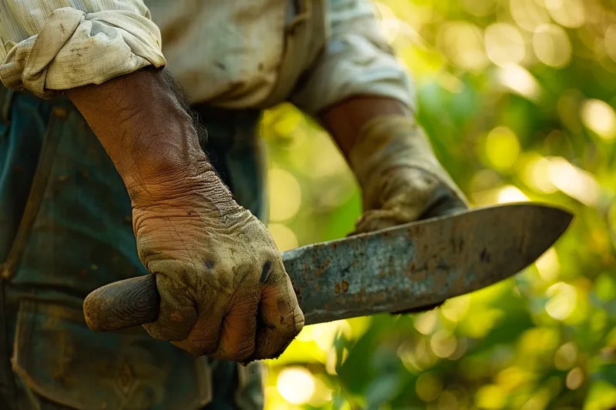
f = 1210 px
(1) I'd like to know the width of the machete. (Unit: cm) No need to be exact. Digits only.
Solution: 8
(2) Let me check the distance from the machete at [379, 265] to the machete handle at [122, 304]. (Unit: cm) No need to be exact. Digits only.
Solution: 33
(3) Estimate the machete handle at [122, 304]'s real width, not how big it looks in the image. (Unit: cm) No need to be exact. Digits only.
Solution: 4
